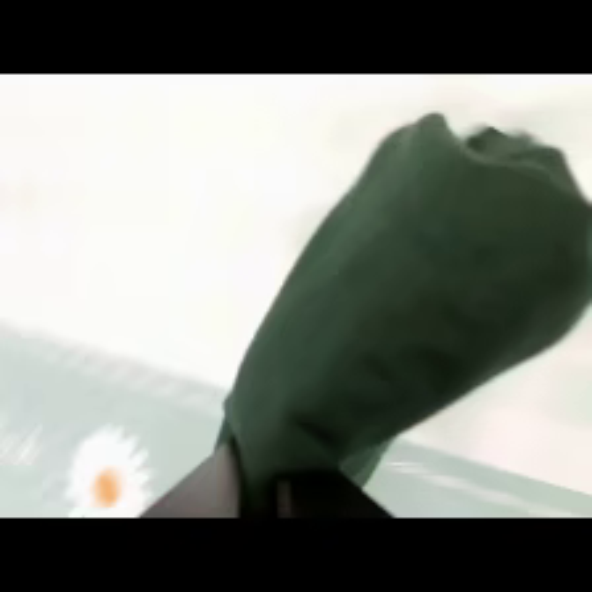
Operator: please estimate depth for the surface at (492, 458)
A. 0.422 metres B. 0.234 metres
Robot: A.
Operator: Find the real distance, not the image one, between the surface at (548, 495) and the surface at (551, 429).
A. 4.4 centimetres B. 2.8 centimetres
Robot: A.
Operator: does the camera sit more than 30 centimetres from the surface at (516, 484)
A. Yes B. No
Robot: A.
